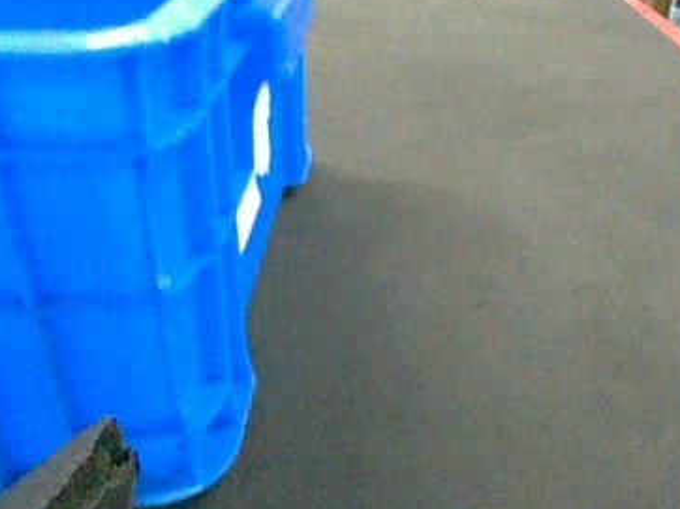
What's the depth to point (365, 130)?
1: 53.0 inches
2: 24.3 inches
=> 2
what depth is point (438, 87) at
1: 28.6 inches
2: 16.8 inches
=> 1
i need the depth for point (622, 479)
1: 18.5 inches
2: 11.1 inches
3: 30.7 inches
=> 2
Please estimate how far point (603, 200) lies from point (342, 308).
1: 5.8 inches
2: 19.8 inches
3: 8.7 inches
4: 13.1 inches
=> 3
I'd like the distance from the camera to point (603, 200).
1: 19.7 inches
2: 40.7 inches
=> 1
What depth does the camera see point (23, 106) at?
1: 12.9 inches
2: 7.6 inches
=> 2
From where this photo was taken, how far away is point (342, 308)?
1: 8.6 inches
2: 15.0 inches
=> 2
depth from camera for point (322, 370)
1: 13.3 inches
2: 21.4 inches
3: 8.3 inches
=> 1
